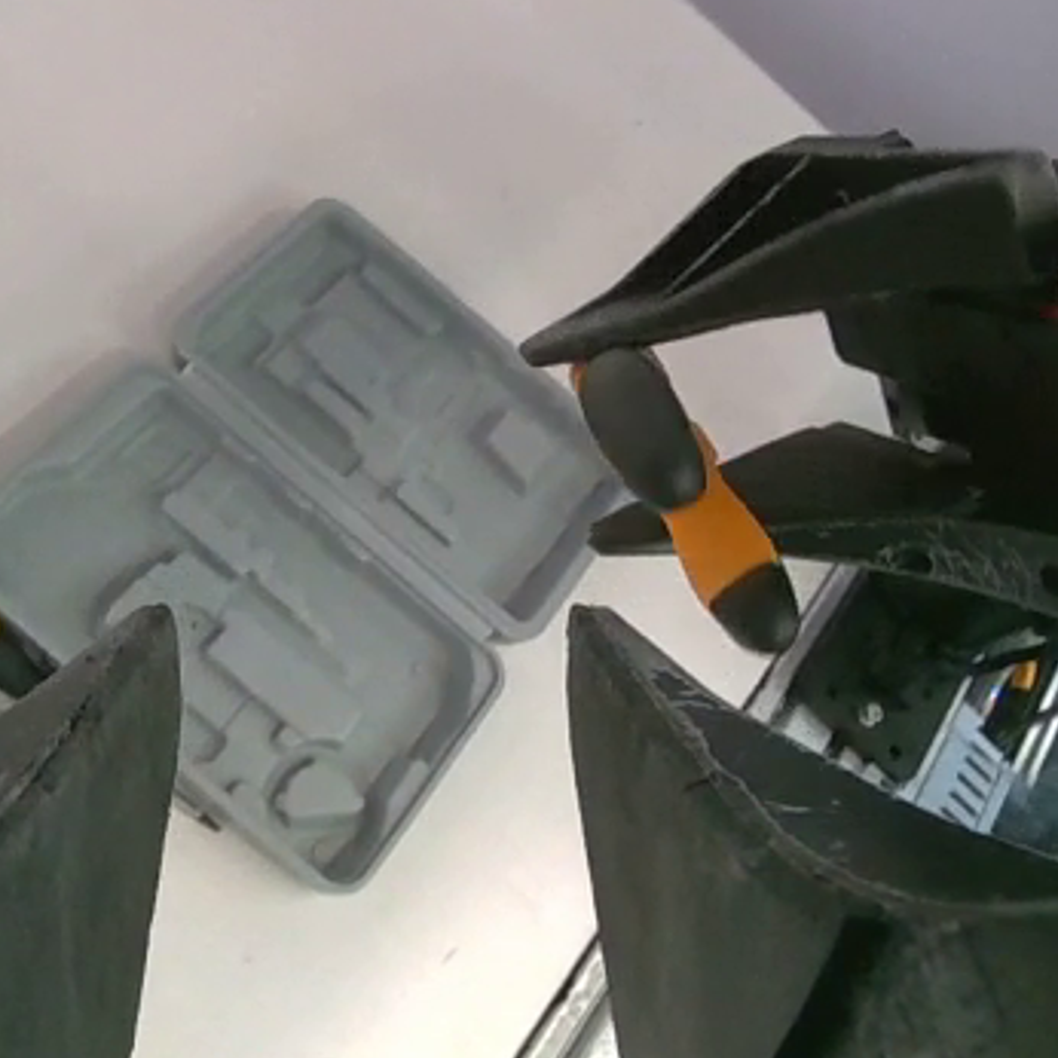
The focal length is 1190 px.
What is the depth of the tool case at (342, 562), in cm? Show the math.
Actual size ~ 19.3 cm
Edges: (153, 367), (485, 710)
Size in pixels = sqrt((485 - 153)**2 + (710 - 367)**2) = 477 px
Depth = focal length * actual size / size in pixels = 1190 * 19.3 / 477 = 48.1 cm
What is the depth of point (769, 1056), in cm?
7.3
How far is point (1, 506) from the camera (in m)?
0.45
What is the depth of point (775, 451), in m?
0.31
